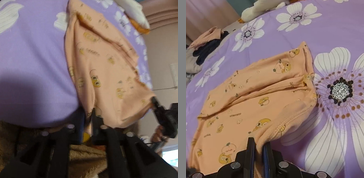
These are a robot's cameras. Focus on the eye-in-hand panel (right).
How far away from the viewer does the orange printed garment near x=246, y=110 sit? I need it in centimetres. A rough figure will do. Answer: 26 cm
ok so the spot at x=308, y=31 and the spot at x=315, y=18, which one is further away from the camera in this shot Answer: the spot at x=315, y=18
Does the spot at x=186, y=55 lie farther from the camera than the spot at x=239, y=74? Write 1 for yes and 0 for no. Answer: 1
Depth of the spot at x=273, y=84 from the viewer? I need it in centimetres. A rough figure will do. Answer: 26 cm
